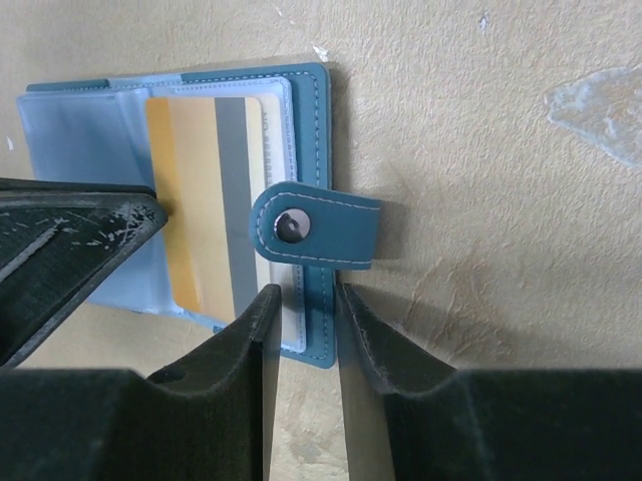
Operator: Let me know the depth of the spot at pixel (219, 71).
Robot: 0.14 m
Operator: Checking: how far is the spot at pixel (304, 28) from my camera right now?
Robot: 0.13 m
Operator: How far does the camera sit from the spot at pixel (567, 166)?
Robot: 0.11 m
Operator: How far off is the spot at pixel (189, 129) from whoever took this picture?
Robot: 0.15 m
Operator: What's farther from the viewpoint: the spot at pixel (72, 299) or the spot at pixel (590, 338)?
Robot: the spot at pixel (72, 299)
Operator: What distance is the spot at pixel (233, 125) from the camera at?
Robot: 0.14 m
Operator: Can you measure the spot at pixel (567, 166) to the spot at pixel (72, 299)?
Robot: 0.16 m
